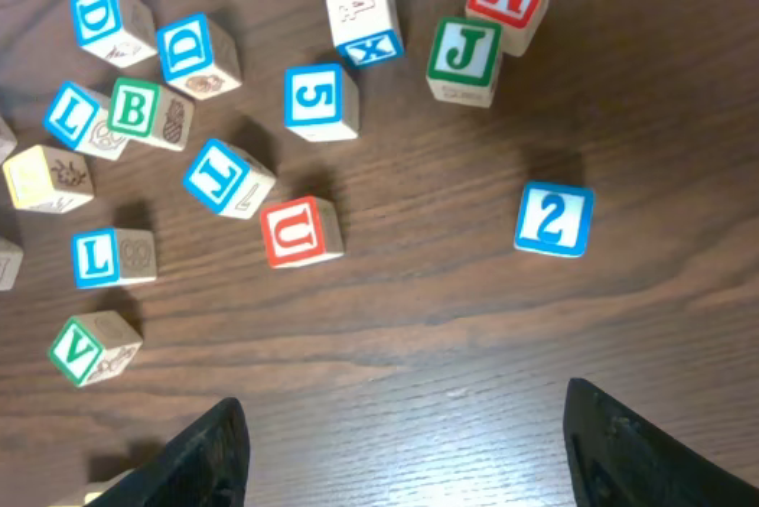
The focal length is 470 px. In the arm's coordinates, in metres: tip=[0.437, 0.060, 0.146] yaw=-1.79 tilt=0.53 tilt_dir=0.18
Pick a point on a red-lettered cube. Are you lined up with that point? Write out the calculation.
Red-lettered cube: at (302, 236)
Where the gripper would land: (460, 342)
Offset right in the picture ≈ -0.074 m
Offset up in the picture ≈ 0.053 m
Picture right, in the arm's axes = (cos(yaw), sin(yaw)) = (cos(-1.79), sin(-1.79)) = (-0.217, -0.976)
Picture up, in the arm's axes = (-sin(yaw), cos(yaw)) = (0.976, -0.217)
Move = offset right × picture right + offset up × picture up = -0.074 × (-0.217, -0.976) + 0.053 × (0.976, -0.217) = (0.068, 0.061) m
Target = tip + move = (0.437, 0.060) + (0.068, 0.061) = (0.505, 0.121) m
Distance to move = √(0.068² + 0.061²) = 0.091 m
Lined up (within 0.02 m)? 0.091 ≥ 0.02, so no
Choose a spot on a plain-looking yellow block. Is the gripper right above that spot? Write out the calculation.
Plain-looking yellow block: at (48, 181)
Where the gripper would land: (460, 342)
Offset right in the picture ≈ -0.232 m
Offset up in the picture ≈ 0.089 m
Picture right, in the arm's axes = (cos(yaw), sin(yaw)) = (cos(-1.79), sin(-1.79)) = (-0.217, -0.976)
Picture up, in the arm's axes = (-sin(yaw), cos(yaw)) = (0.976, -0.217)
Move = offset right × picture right + offset up × picture up = -0.232 × (-0.217, -0.976) + 0.089 × (0.976, -0.217) = (0.137, 0.207) m
Target = tip + move = (0.437, 0.060) + (0.137, 0.207) = (0.574, 0.267) m
Distance to move = √(0.137² + 0.207²) = 0.248 m
Lined up (within 0.02 m)? 0.248 ≥ 0.02, so no
